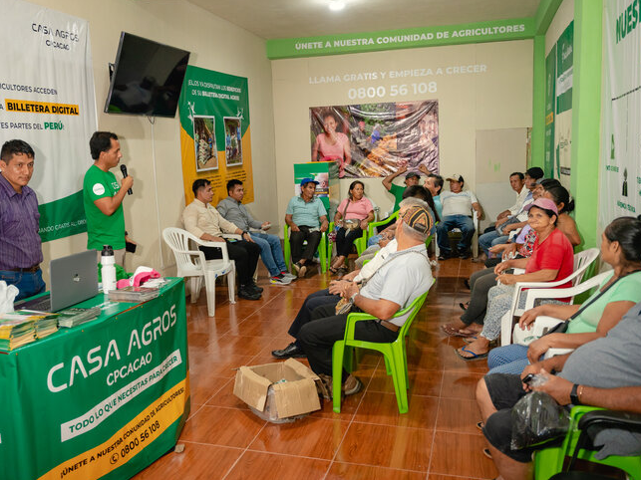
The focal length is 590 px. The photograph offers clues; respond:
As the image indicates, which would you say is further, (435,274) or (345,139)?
(345,139)

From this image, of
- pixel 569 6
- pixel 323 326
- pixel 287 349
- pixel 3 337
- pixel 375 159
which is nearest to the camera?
pixel 3 337

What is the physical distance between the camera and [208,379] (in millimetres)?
3964

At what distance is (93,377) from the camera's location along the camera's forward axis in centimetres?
246

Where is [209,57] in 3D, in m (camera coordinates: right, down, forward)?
(-1.34, -2.21, 7.08)

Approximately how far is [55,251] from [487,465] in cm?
342

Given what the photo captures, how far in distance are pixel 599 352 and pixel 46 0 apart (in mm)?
4331

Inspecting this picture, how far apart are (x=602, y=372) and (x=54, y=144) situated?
3924 millimetres

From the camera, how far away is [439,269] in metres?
7.52

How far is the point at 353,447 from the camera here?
10.0ft

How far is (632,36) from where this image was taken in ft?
10.9

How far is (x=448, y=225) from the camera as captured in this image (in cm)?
811

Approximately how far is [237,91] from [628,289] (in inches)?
246

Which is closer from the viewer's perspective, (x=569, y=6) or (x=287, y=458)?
(x=287, y=458)

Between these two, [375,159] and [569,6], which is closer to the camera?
[569,6]

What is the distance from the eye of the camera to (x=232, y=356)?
4.42 m

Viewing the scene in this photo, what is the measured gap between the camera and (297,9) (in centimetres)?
710

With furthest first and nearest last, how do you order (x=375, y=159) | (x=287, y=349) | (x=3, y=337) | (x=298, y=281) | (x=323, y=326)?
(x=375, y=159) → (x=298, y=281) → (x=287, y=349) → (x=323, y=326) → (x=3, y=337)

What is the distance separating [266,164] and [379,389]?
19.3 ft

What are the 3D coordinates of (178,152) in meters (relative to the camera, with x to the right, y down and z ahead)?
(-1.54, -0.95, 6.36)

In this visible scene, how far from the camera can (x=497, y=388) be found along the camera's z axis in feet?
8.63

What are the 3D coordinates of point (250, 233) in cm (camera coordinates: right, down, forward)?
(-84, -8, 704)

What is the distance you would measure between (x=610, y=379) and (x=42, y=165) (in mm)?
3880
